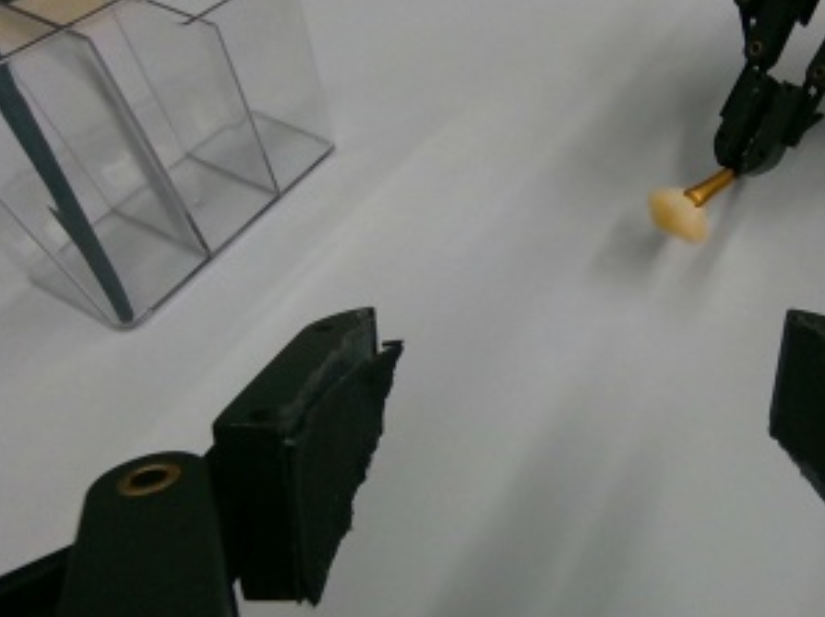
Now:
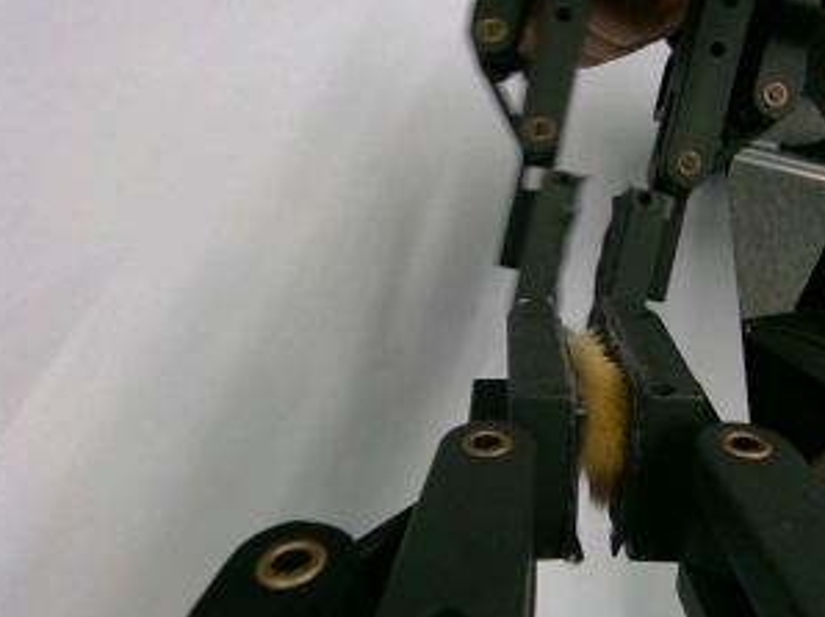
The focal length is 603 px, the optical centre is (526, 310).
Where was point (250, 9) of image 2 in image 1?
out of view
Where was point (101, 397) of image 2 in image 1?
[426, 197]
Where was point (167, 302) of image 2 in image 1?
[481, 148]
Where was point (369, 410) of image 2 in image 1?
[625, 256]
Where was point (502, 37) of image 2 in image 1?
moved
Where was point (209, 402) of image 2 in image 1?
[500, 219]
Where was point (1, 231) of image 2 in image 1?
[378, 82]
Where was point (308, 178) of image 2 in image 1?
[601, 85]
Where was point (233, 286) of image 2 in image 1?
[531, 147]
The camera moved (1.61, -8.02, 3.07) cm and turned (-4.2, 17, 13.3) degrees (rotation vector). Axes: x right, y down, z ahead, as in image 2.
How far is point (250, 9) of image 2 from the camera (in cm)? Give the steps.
In image 1: out of view, so can't triangulate
Estimated depth ≈ 34.7 cm
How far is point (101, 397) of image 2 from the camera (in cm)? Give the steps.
In image 1: (426, 197)
Lens distortion: small
With the camera's turn undone = (426, 197) rotated by (4.2, -17, -13.3) degrees = (191, 188)
Disparity in y = 188 - 397 = -209 px
Pixels from centre = 188 - 310 = -122 px
Depth = (focal length · move down - pixels from centre · move ahead) / disparity = (603 · (-8.02) - (-122) · 3.07) / (-209) = (-4836.06 - (-374.54)) / (-209) = -4461.52 / (-209) = 21.3 cm
